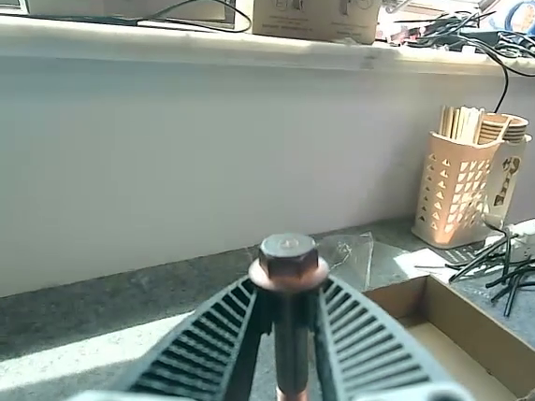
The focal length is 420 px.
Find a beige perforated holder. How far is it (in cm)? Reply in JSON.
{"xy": [455, 167], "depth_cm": 59.7}
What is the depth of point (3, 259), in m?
0.428
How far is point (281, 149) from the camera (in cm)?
55.3
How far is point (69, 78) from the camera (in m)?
0.402
